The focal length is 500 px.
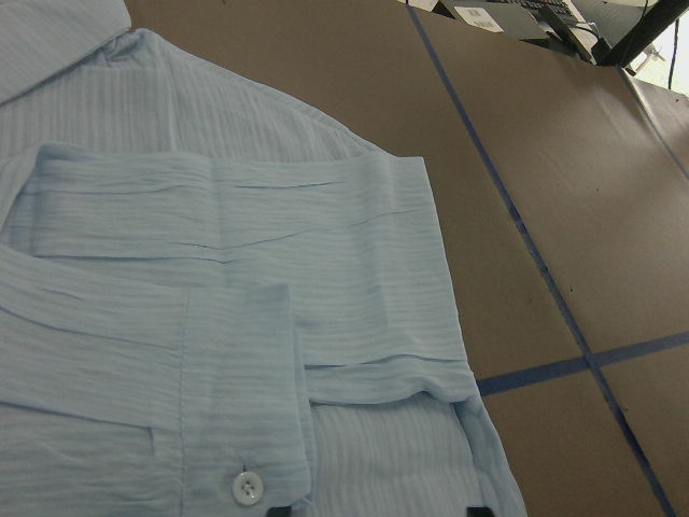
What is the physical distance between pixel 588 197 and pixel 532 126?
3.68 inches

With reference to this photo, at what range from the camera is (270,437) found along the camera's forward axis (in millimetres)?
216

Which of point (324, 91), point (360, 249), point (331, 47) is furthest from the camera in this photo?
point (331, 47)

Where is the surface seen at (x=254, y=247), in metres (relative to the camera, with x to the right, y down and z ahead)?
(-0.050, -0.008, 0.277)

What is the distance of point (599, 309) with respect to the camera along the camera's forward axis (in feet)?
1.323

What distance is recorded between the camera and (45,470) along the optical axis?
0.570 ft

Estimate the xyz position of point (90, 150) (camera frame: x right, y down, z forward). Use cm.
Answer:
(-13.3, -5.8, 26.2)

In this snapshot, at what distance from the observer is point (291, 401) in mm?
233

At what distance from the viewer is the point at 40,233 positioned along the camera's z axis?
0.226 m

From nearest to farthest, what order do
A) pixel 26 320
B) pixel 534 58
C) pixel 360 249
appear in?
pixel 26 320, pixel 360 249, pixel 534 58

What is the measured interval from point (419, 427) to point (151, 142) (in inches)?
8.46

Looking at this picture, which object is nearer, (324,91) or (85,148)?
(85,148)

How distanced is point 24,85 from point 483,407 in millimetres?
301

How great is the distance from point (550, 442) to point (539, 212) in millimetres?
209

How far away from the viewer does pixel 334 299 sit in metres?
0.284

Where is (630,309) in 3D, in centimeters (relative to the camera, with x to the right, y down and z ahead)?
(24.3, 4.1, 42.6)

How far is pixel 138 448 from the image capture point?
19.2cm

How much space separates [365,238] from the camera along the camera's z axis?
0.321m

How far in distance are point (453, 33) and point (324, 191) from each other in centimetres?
33.0

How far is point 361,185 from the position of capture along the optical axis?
1.133 feet

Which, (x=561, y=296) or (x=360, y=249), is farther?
(x=561, y=296)

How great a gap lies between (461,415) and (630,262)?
293 millimetres

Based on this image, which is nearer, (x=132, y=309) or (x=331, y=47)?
(x=132, y=309)
